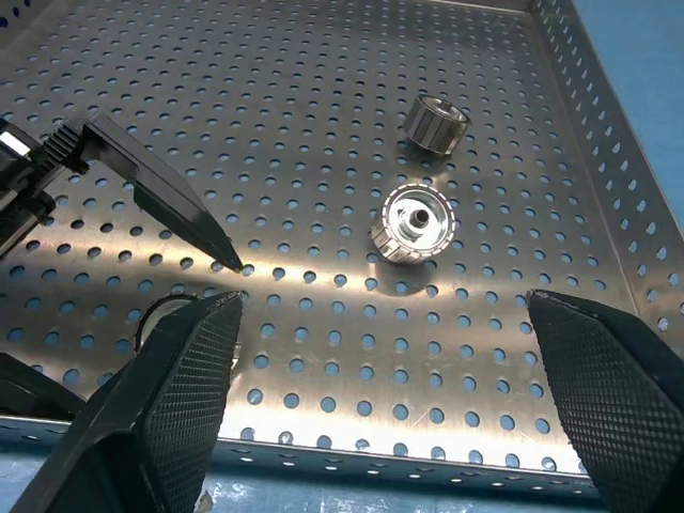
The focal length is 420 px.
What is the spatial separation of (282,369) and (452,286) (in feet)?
0.318

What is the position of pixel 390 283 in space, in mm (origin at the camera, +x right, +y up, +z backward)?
(28, -14, -217)

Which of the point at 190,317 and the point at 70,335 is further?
the point at 70,335

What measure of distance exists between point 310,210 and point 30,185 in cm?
13.1

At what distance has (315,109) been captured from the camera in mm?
289

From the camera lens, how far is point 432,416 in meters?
0.183

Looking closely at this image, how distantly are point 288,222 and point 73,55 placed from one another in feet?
0.723

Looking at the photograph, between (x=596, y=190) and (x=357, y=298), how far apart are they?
0.572ft

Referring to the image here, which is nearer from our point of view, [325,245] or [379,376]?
[379,376]

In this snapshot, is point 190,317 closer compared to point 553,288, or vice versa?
point 190,317

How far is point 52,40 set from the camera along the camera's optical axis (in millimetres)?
313

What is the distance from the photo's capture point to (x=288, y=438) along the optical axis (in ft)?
0.562

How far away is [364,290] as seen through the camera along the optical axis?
0.698 ft

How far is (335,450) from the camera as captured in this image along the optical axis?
0.156 m

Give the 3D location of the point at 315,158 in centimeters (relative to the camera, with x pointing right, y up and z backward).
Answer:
(-1.3, 6.0, -26.2)

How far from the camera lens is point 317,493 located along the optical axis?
168 millimetres

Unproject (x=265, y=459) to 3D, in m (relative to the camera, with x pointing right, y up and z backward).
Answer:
(-0.028, -0.080, -0.164)

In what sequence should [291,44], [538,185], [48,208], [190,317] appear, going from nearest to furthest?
[190,317] → [48,208] → [538,185] → [291,44]

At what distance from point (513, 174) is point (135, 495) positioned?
0.269m

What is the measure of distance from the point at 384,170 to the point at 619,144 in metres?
0.140

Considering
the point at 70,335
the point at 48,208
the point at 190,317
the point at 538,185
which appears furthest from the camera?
the point at 538,185

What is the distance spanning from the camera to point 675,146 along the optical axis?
12.19 inches

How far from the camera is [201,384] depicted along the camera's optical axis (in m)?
0.077
